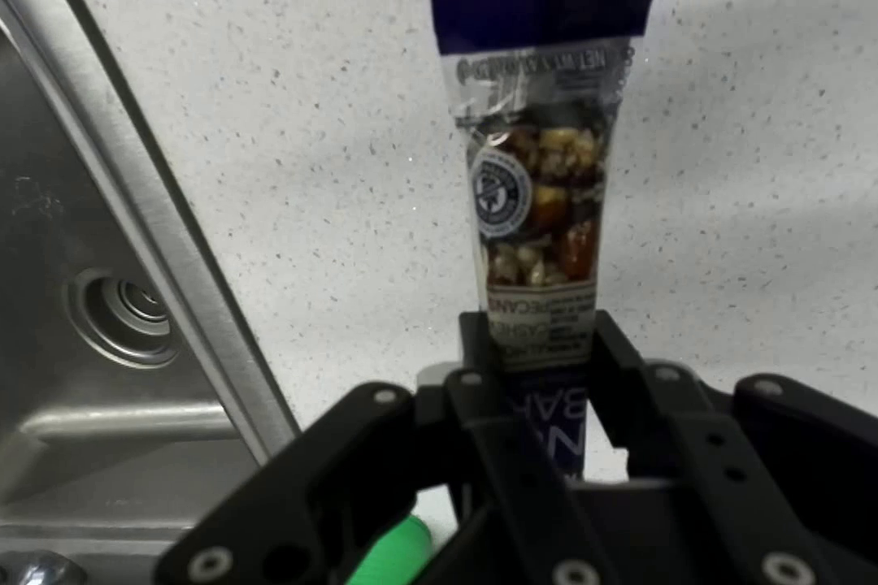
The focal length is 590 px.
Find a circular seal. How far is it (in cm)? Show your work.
Position in the image: (499, 179)
Endpoints: (494, 148), (510, 233)
Size in the image = √((510 - 494)² + (233 - 148)²) = 86 px
True size ≈ 1.9 cm
Distance = focal length · true size / size in the image = 590 · 1.9 / 86 = 13.0 cm
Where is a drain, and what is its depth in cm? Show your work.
Position in the image: (116, 311)
Endpoints: (67, 295), (175, 345)
Size in the image = √((175 - 67)² + (345 - 295)²) = 119 px
True size ≈ 10.7 cm
Distance = focal length · true size / size in the image = 590 · 10.7 / 119 = 53.1 cm
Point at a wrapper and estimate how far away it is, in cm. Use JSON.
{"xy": [536, 54], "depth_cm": 11.6}
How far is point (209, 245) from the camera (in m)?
0.326
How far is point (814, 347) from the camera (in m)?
0.292
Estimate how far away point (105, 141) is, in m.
0.296
